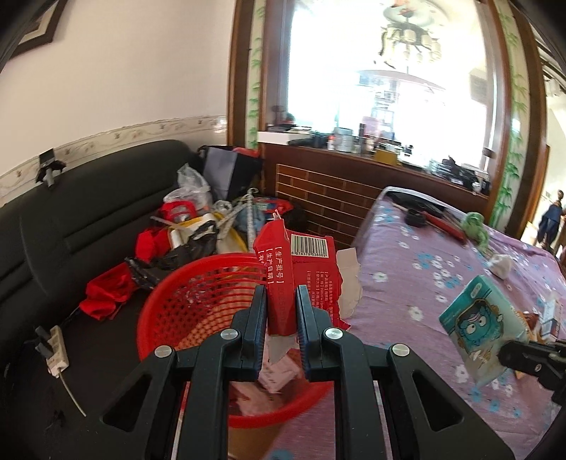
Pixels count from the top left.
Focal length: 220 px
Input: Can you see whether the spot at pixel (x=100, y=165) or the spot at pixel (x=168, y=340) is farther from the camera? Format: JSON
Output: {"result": "spot at pixel (x=100, y=165)"}
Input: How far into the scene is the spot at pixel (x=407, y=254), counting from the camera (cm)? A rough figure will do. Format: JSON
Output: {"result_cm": 37}
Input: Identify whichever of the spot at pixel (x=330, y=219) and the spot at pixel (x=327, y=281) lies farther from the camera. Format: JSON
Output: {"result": "spot at pixel (x=330, y=219)"}
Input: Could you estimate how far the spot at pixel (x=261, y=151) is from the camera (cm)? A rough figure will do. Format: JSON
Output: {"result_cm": 117}
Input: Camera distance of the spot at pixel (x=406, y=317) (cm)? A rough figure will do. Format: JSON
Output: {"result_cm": 24}
